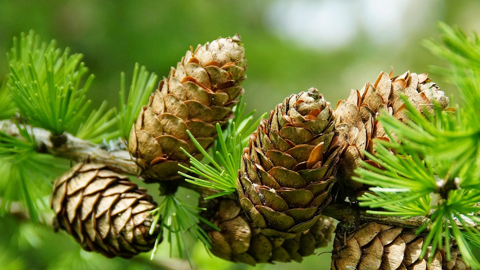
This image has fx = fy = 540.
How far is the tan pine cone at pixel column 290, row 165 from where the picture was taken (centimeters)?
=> about 11.0cm
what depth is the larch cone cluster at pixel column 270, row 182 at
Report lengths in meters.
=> about 0.112m
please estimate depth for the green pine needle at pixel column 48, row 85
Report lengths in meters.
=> about 0.131m
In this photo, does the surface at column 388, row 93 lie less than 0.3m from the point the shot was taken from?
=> yes
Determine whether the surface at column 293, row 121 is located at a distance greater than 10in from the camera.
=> no
